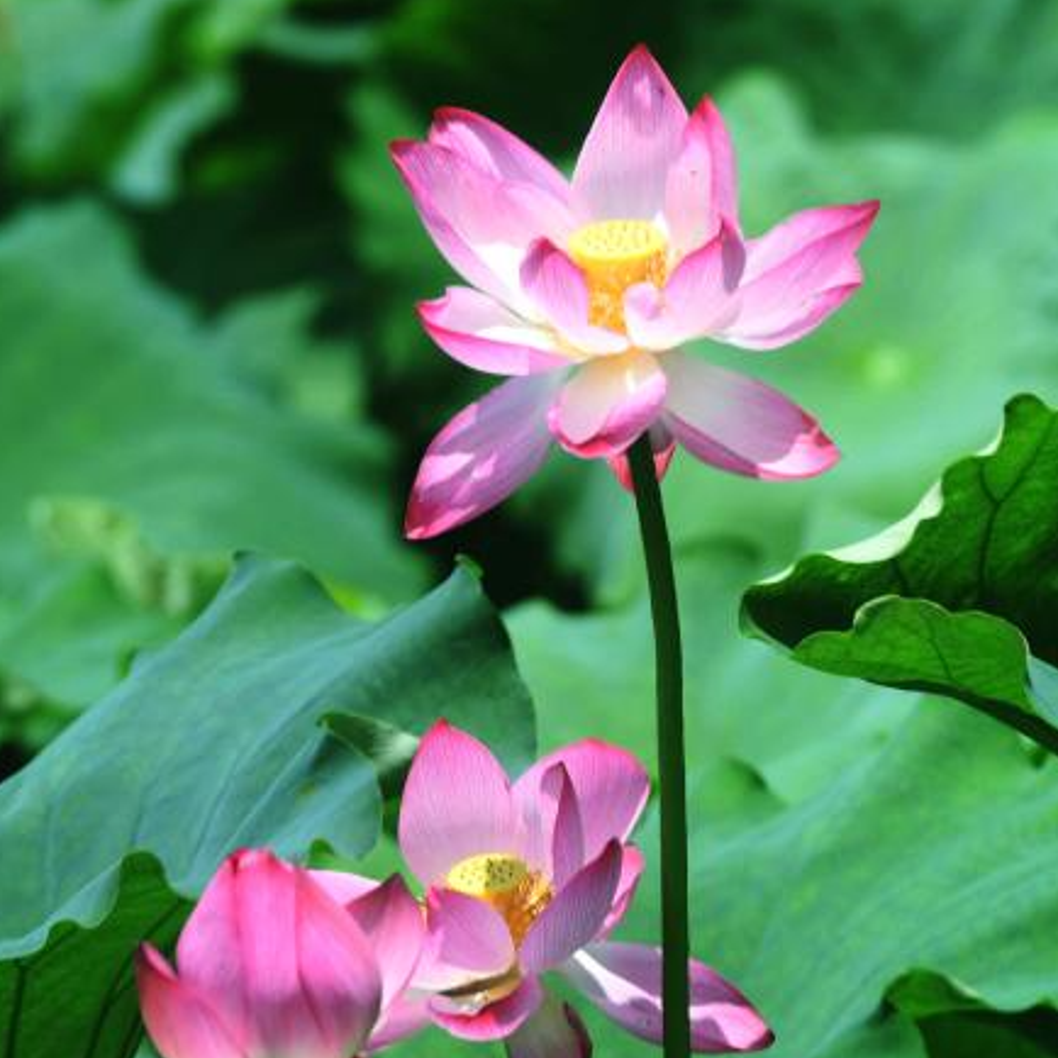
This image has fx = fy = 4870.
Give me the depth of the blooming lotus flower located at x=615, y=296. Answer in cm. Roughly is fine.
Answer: The camera is 189 cm from the blooming lotus flower located at x=615, y=296.
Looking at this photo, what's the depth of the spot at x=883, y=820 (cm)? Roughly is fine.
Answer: The camera is 231 cm from the spot at x=883, y=820.
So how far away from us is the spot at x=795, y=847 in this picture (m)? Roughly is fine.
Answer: Somewhere near 2.33 m.
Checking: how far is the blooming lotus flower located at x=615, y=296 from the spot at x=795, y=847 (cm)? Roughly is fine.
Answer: roughly 52 cm
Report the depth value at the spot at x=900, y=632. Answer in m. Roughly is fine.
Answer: About 1.90 m from the camera.
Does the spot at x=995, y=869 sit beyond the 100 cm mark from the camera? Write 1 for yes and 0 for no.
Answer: 1
